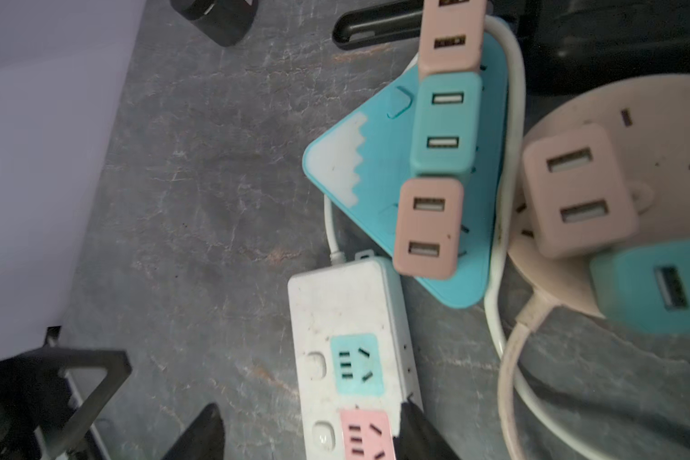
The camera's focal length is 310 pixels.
Question: In a 180-degree rotated copy of this photo, is the gripper to the left of the pink cube plug?
Answer: no

Question: From the camera's view, if a tape measure were pulled out from the teal mountain-shaped socket block @ <383, 163> to reach the gripper, which way would it extend, right or left?
Answer: left

Question: Measuring the gap starting at the gripper and ending at the pink cube plug, which direction would the ruler point, from the camera's view, right or left?
Answer: right

